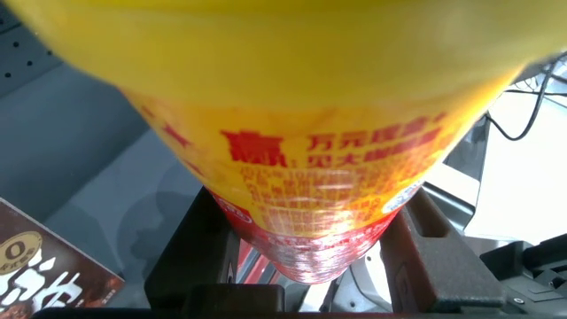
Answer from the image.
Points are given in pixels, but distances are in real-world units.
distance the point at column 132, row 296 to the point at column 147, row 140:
0.153 m.
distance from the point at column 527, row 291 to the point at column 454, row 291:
0.309 m.
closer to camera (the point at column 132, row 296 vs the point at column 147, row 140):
The point at column 132, row 296.
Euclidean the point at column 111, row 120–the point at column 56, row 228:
0.123 m.
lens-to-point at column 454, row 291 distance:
0.066 m.
